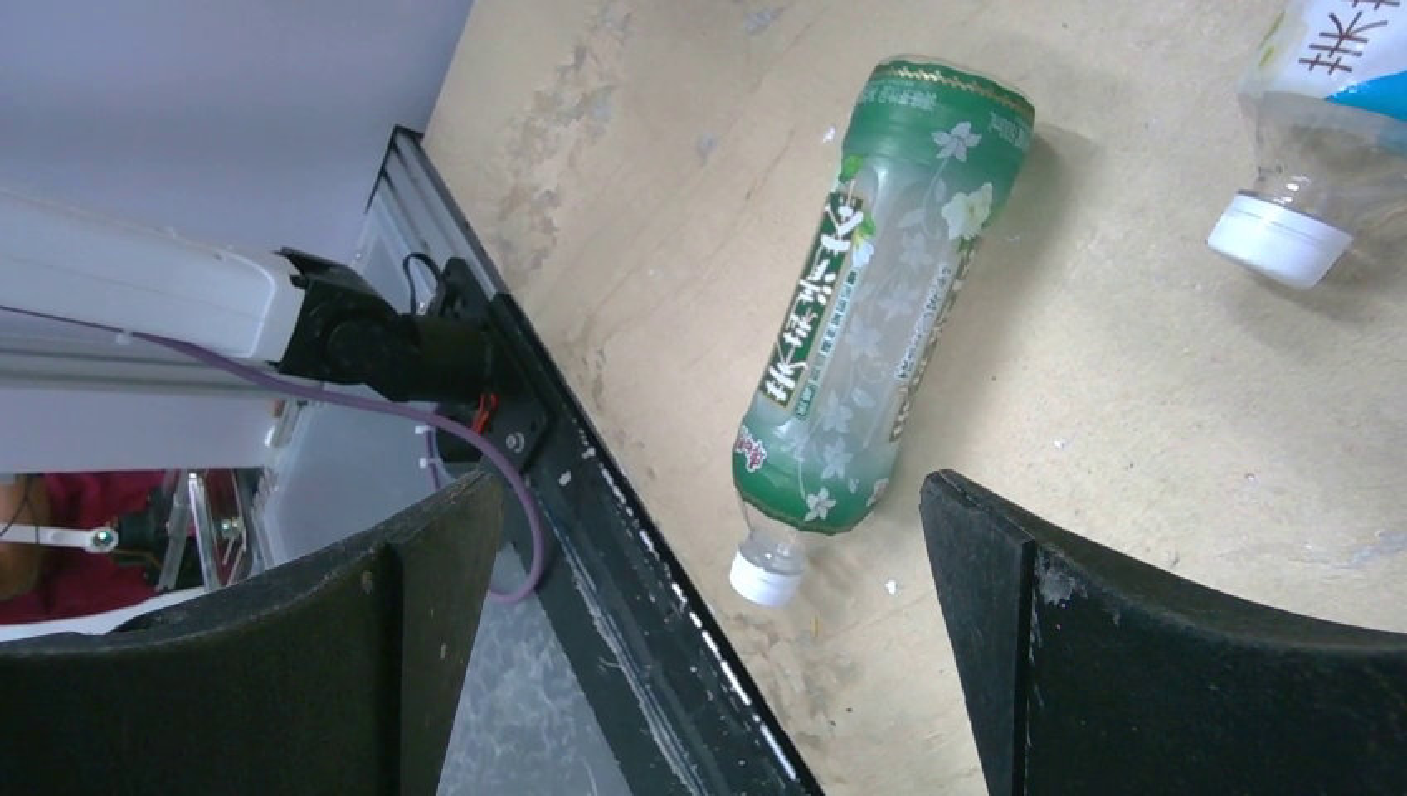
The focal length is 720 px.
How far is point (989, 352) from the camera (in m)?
0.285
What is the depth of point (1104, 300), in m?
0.256
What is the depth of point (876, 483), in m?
0.281
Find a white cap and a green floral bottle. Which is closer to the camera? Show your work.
White cap: pixel (1268, 236), depth ≈ 19.2 cm
Green floral bottle: pixel (939, 123), depth ≈ 23.8 cm
Comparison: 19.2 < 23.8
Closer: white cap
